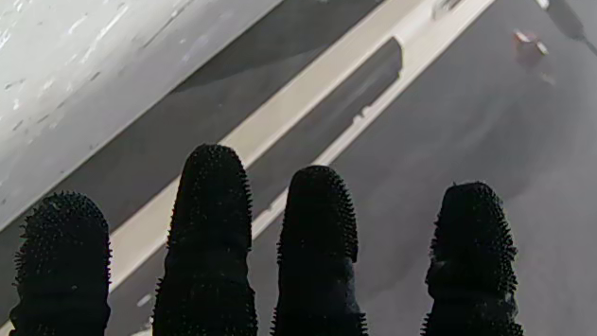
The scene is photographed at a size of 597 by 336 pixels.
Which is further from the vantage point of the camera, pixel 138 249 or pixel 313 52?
pixel 313 52

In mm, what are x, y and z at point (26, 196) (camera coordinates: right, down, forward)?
(-235, 25, 450)

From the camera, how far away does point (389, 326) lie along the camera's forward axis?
0.58 meters

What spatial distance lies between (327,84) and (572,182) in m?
0.38

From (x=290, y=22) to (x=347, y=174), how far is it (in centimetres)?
19.3

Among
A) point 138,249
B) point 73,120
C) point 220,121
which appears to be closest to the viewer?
point 73,120

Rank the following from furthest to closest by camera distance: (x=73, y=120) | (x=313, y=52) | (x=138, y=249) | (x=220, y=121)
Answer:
1. (x=313, y=52)
2. (x=220, y=121)
3. (x=138, y=249)
4. (x=73, y=120)

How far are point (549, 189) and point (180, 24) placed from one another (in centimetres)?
53.5

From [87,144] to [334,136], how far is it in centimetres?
27.0

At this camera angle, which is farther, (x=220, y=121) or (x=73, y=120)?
(x=220, y=121)

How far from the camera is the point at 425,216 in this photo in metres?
0.62

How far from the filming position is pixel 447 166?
2.134 feet

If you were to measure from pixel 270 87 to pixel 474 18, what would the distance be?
32.7 centimetres

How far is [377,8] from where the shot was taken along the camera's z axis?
2.178ft

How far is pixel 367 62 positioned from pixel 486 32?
0.20 m

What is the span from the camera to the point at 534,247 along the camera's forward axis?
0.67 metres

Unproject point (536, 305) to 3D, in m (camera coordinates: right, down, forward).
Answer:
(0.303, 0.174, 0.651)

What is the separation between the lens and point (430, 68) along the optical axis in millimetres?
674

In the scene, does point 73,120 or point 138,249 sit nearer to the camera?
point 73,120

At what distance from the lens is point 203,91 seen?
0.56 metres

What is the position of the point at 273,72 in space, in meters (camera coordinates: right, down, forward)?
(-0.028, -0.110, 0.597)

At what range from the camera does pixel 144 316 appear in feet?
1.62

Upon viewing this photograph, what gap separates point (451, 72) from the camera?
2.241ft
